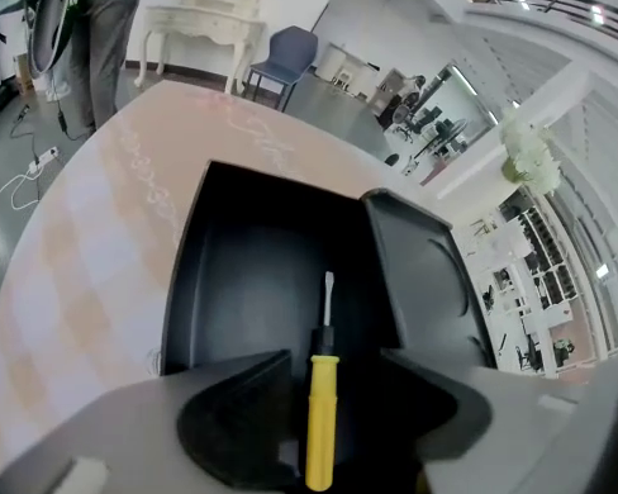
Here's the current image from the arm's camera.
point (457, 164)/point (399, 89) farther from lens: Point (399, 89)
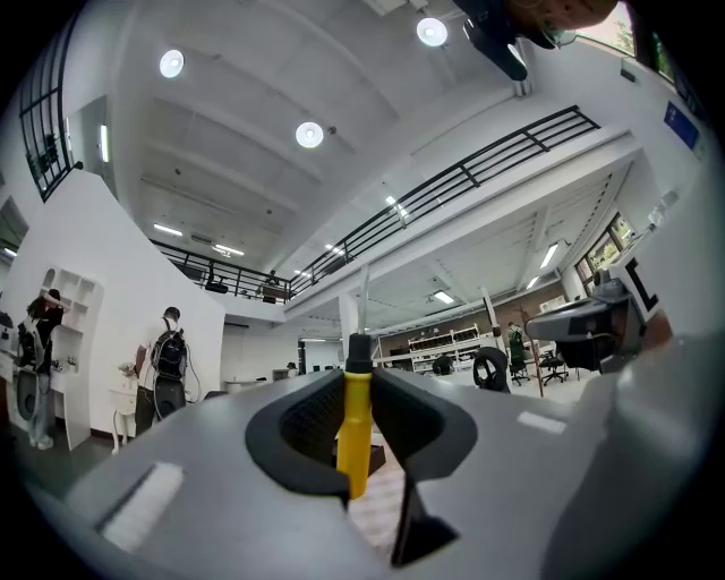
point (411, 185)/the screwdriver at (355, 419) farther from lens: Point (411, 185)
